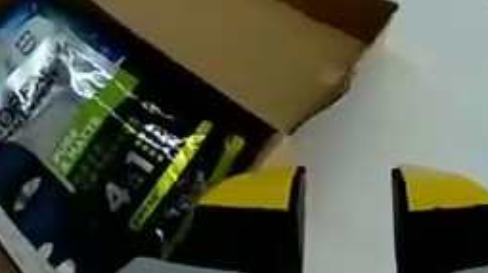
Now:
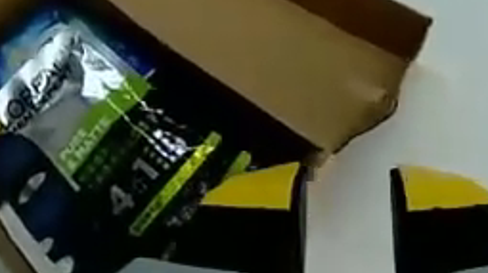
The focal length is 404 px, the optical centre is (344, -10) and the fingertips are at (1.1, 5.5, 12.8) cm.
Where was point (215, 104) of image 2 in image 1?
[182, 90]
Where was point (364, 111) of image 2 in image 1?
[324, 94]
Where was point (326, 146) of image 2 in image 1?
[281, 127]
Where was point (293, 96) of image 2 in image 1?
[262, 84]
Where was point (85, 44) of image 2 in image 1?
[70, 48]
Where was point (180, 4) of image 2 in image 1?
out of view
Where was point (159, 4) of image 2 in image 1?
out of view
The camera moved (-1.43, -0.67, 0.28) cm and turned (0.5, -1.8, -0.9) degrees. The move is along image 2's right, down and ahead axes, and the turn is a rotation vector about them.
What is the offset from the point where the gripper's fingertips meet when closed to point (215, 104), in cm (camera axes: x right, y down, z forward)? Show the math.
Match in image 1: (182, 90)
Lens distortion: too large to triangulate
Depth by eye ≈ 20.5 cm
Right of the camera ≈ -7.0 cm
Down from the camera ≈ 6.2 cm
From the fingertips = (right, down, depth) - fingertips = (-7.0, 6.2, 20.5) - (1.1, 5.5, 12.8) = (-8.1, 0.7, 7.7) cm
Between the fingers? no
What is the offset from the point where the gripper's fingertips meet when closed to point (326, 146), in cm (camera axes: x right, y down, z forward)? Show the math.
Match in image 1: (281, 127)
Lens distortion: small
Without the rotation = (281, 127) rotated by (-0.5, 1.8, 0.9) degrees = (292, 129)
Shift in x = 292 - 326 = -34 px
Pixels from centre = 292 - 344 = -52 px
Depth = (focal length · move right - pixels from centre · move ahead) / shift = (404 · (-1.43) - (-52) · 0.28) / (-34) = (-577.72 - (-14.56)) / (-34) = -563.16 / (-34) = 16.6 cm
Right of the camera ≈ -0.8 cm
Down from the camera ≈ 6.8 cm
From the fingertips = (right, down, depth) - fingertips = (-0.8, 6.8, 16.6) - (1.1, 5.5, 12.8) = (-1.9, 1.3, 3.8) cm
Between the fingers? no
